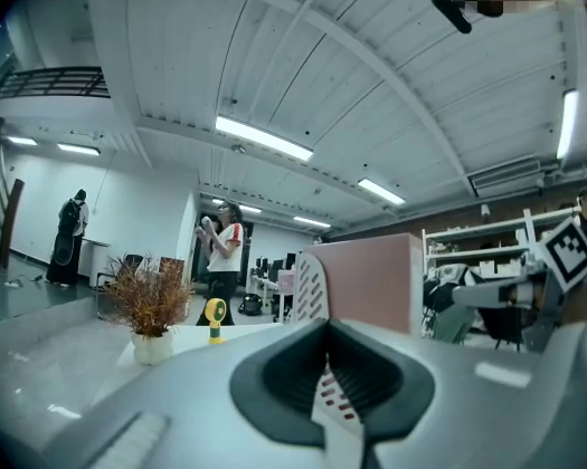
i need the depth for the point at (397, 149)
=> It's 2.091m away.
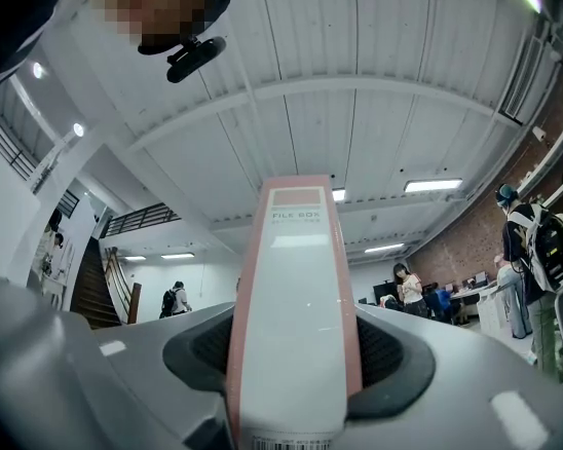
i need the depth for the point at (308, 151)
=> It's 1.877m away.
